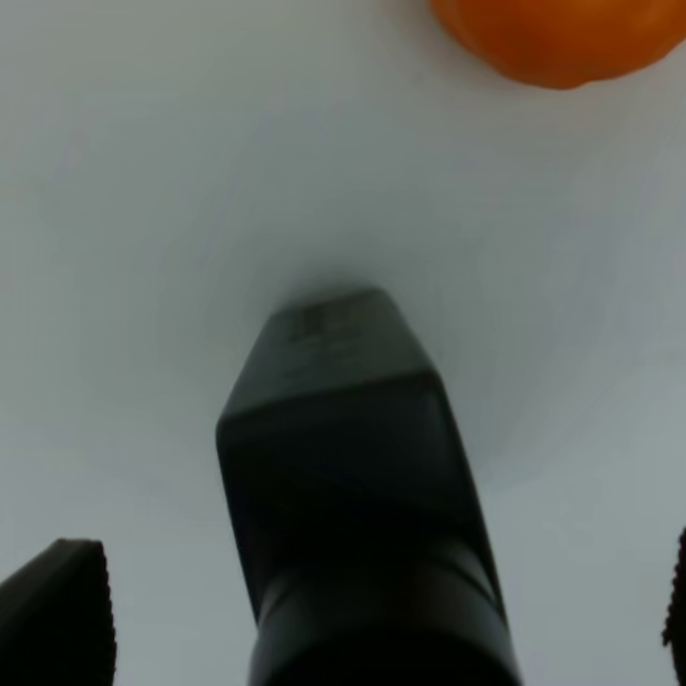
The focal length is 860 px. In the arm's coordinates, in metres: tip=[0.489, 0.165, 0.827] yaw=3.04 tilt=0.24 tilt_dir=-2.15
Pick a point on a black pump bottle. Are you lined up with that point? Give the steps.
Black pump bottle: at (356, 485)
Spot straight below the gripper: (394, 559)
Gap right in the image ≈ -0.005 m
Gap up in the image ≈ 0.013 m
Image right, in the arm's axes = (cos(yaw), sin(yaw)) = (cos(3.04), sin(3.04)) = (-0.995, 0.101)
Image up, in the arm's axes = (-sin(yaw), cos(yaw)) = (-0.101, -0.995)
Move = gap right · image right + gap up · image up = -0.005 · (-0.995, 0.101) + 0.013 · (-0.101, -0.995) = (0.004, -0.013) m
Target = tip + move = (0.489, 0.165) + (0.004, -0.013) = (0.493, 0.152) m
Length of the move = √(0.004² + (-0.013)²) = 0.014 m
Lined up (within 0.02 m)? 0.014 < 0.02, so yes
